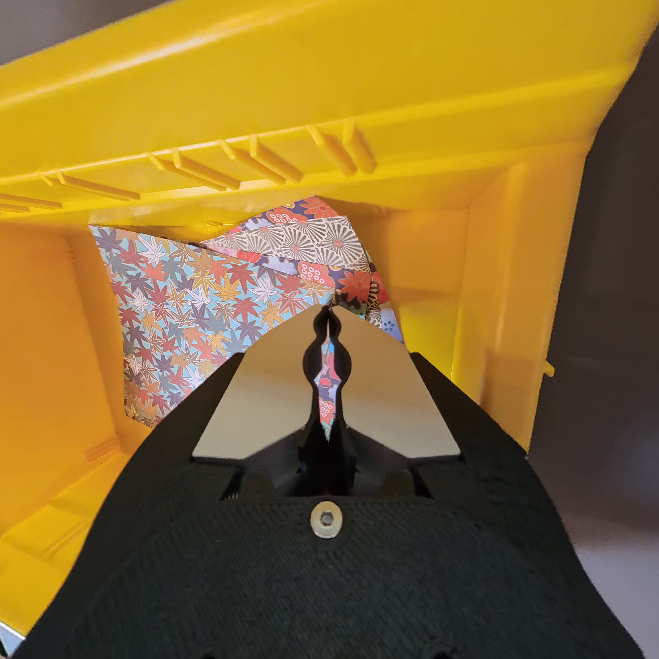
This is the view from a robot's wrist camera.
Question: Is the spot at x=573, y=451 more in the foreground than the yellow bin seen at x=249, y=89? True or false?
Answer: False

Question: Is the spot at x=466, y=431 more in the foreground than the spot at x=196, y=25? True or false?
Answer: False

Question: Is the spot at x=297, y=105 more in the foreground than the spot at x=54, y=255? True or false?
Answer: True

